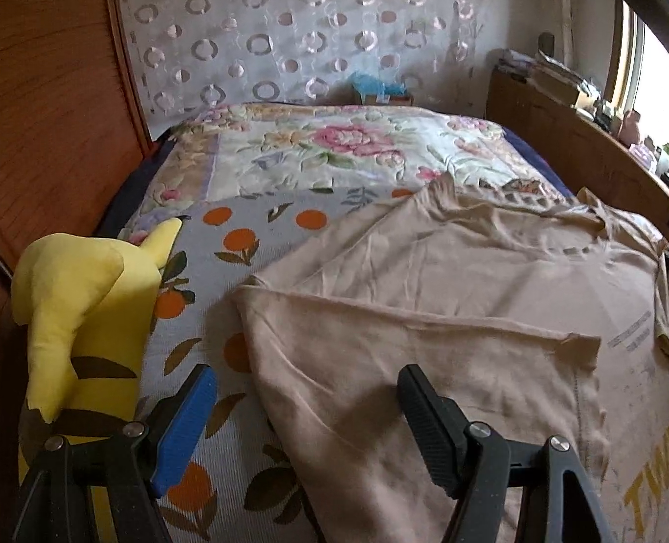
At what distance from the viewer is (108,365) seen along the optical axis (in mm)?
201

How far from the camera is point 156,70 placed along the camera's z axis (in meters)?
1.238

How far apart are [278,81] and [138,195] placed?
130.2 cm

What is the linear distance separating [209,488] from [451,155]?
98.1 cm

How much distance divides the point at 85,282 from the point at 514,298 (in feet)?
1.078

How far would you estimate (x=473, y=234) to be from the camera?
18.3 centimetres

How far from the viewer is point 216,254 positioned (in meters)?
0.164

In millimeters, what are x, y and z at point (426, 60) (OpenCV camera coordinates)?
(599, -1305, 1468)

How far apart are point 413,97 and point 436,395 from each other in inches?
78.38

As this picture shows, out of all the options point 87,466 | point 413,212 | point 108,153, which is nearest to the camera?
point 87,466

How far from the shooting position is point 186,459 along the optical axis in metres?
0.070

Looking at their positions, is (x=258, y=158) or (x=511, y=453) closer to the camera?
(x=511, y=453)

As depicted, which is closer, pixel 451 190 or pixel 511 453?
pixel 511 453

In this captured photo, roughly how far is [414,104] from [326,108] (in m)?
0.926

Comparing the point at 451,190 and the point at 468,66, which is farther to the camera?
the point at 468,66

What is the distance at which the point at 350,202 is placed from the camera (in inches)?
7.88

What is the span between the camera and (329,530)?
0.074 meters

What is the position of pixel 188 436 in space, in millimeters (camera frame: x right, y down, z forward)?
(-44, 50, 75)

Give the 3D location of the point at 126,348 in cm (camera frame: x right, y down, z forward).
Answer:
(-19.3, 6.9, 22.6)

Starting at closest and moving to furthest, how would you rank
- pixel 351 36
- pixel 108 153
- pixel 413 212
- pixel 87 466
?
pixel 87 466 < pixel 413 212 < pixel 108 153 < pixel 351 36

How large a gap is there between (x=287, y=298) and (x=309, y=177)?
1.964 ft

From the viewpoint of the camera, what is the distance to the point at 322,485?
8.6cm

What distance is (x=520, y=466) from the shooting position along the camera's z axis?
5.8cm
